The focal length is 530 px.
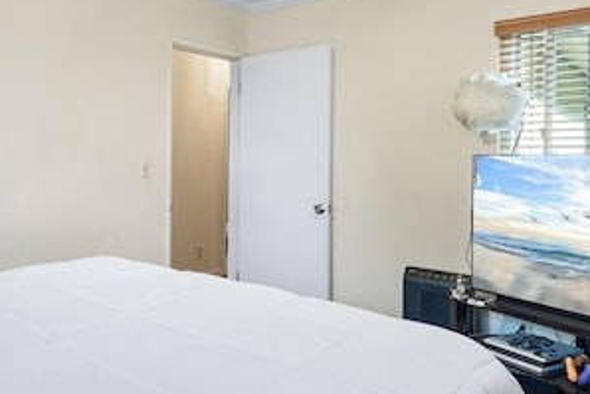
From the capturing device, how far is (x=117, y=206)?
10.6 feet

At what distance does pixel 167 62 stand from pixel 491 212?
220 centimetres

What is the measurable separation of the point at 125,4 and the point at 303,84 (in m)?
1.40

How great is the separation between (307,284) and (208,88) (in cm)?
226

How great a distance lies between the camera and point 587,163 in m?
2.56

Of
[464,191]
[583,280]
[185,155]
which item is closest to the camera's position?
[583,280]

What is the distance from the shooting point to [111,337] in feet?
4.40

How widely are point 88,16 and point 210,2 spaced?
1.12m

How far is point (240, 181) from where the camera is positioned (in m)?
4.30

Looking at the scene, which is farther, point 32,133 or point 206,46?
point 206,46

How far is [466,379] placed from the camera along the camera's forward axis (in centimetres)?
131

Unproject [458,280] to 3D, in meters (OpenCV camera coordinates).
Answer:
(0.85, 0.45, 3.13)

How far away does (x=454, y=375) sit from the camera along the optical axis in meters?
1.31

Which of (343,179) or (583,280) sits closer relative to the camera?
(583,280)

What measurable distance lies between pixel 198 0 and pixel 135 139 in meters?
1.19

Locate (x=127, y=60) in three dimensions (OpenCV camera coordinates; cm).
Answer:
(-109, -88, 324)

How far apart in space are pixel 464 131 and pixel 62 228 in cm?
243

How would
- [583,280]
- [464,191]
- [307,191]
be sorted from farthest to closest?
[307,191] → [464,191] → [583,280]

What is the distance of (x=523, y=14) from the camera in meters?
3.17

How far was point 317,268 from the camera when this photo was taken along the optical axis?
12.8 ft

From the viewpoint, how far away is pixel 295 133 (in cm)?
400

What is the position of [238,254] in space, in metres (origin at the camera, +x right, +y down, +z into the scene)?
(-0.49, 0.46, 4.33)

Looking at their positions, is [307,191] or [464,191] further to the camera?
[307,191]
